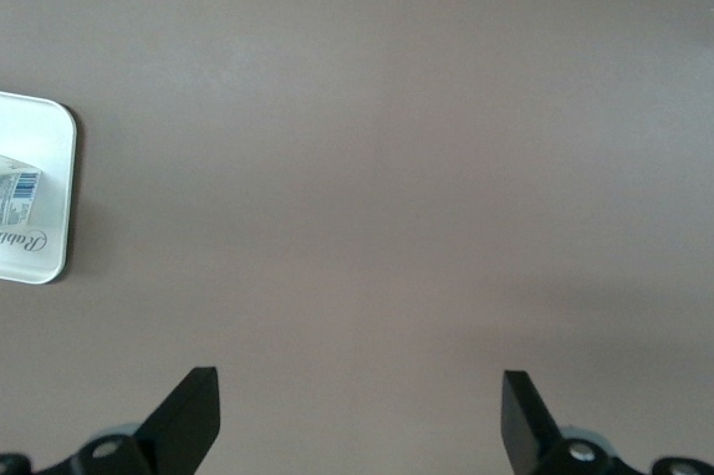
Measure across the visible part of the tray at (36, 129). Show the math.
Physical size: about 22.1 cm
Edge pixels: (36, 98), (36, 284)
Size in pixels = 284 - 98 = 186 px
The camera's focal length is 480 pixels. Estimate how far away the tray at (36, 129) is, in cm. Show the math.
Depth = focal length * physical size / size in pixels = 480 * 22.1 / 186 = 57.0 cm
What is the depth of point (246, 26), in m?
0.543
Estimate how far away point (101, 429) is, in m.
0.606
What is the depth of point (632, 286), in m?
0.567
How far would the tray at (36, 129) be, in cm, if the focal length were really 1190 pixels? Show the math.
Depth = focal length * physical size / size in pixels = 1190 * 22.1 / 186 = 141.4 cm
